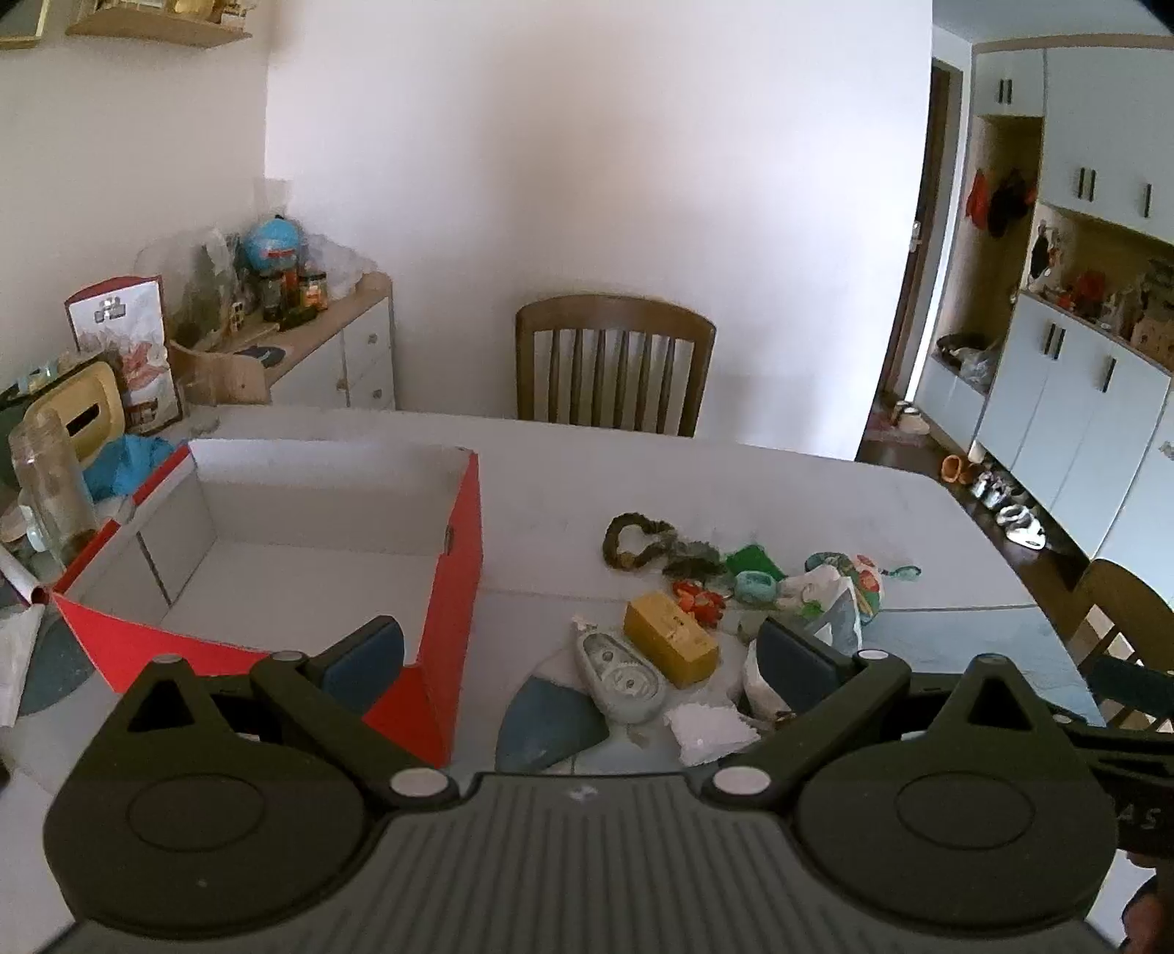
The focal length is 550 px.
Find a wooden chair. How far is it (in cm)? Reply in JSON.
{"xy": [613, 363], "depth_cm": 126.3}
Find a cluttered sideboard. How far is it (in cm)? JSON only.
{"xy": [323, 345], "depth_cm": 89.4}
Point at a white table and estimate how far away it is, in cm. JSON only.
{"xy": [660, 470], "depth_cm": 61.7}
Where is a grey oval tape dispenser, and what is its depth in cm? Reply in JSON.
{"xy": [620, 676], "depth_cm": 35.9}
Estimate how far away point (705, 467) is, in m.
0.63
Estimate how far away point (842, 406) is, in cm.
137.2
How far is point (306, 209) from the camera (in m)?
1.10
